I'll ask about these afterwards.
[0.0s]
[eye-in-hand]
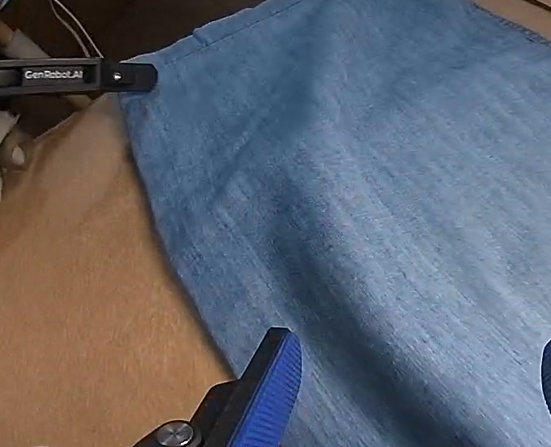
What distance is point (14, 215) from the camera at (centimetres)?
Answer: 31.4 cm.
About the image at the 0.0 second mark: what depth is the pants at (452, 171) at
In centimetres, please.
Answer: 23.1 cm.
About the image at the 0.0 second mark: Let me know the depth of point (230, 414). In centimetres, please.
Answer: 9.4 cm.
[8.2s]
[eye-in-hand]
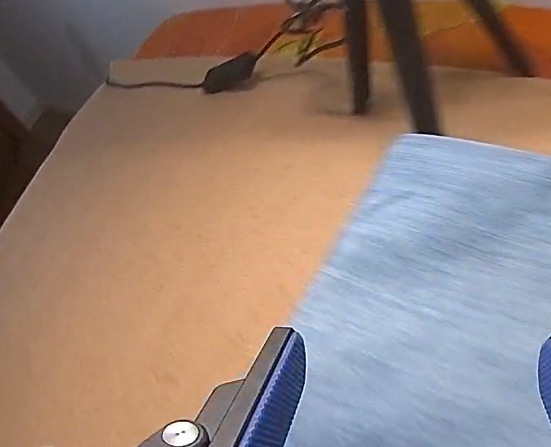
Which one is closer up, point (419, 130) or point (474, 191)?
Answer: Point (474, 191).
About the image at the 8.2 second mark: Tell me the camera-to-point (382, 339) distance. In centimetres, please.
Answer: 22.1 cm.
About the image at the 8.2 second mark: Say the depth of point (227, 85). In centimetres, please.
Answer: 43.2 cm.
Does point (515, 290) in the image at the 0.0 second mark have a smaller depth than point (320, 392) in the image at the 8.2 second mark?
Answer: Yes.
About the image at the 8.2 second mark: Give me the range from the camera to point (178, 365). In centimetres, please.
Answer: 27.1 cm.
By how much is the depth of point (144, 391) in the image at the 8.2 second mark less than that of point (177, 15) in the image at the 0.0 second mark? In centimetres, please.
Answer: 89.7 cm.
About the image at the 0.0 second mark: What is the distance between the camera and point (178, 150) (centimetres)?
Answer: 29.9 cm.
